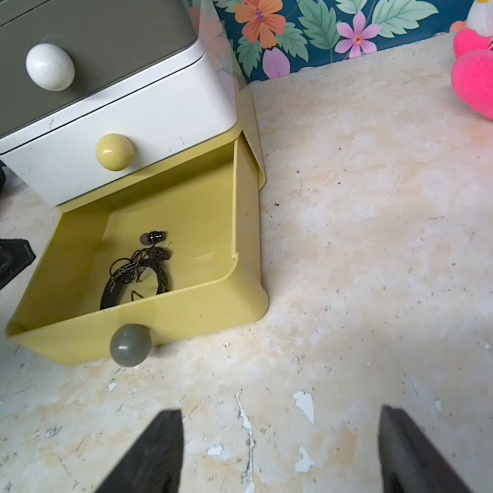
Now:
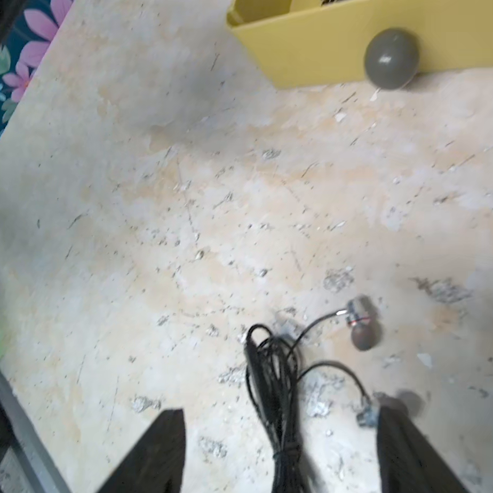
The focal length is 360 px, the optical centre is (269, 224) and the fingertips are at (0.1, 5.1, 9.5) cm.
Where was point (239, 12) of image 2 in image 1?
[17, 322]
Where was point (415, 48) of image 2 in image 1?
[146, 334]
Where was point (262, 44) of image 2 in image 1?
[38, 343]
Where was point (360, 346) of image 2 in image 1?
out of view
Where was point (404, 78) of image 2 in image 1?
[142, 355]
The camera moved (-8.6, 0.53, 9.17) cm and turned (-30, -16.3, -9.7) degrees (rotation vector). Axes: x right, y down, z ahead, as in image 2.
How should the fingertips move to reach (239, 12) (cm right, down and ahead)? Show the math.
In image 1: (17, 322)
Lens distortion: small
With the camera's turn undone = (17, 322) rotated by (30, 16.3, 9.7) degrees = (148, 97)
Parallax in x = 148 − 239 = -91 px
Pixels from centre = 148 − 269 = -121 px
Depth = (focal length × move right − pixels from centre × move ahead) / parallax = (360 × (-8.6) − (-121) × 9.17) / (-91) = (-3096 − (-1109.57)) / (-91) = -1986.43 / (-91) = 21.8 cm
Right of the camera ≈ -1.9 cm
Down from the camera ≈ -12.0 cm
From the fingertips = (right, down, depth) − fingertips = (-1.9, -12.0, 21.8) − (0.1, 5.1, 9.5) = (-2.0, -17.1, 12.3) cm
Between the fingers? no
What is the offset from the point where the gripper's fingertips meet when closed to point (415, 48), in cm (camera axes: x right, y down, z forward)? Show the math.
In image 1: (146, 334)
Lens distortion: small
With the camera's turn undone = (146, 334) rotated by (30, 16.3, 9.7) degrees = (255, 127)
Parallax in x = 255 − 415 = -160 px
Pixels from centre = 255 − 269 = -14 px
Depth = (focal length × move right − pixels from centre × move ahead) / parallax = (360 × (-8.6) − (-14) × 9.17) / (-160) = (-3096 − (-128.38)) / (-160) = -2967.62 / (-160) = 18.5 cm
Right of the camera ≈ 7.5 cm
Down from the camera ≈ -8.5 cm
From the fingertips = (right, down, depth) − fingertips = (7.5, -8.5, 18.5) − (0.1, 5.1, 9.5) = (7.4, -13.6, 9.0) cm
Between the fingers? no
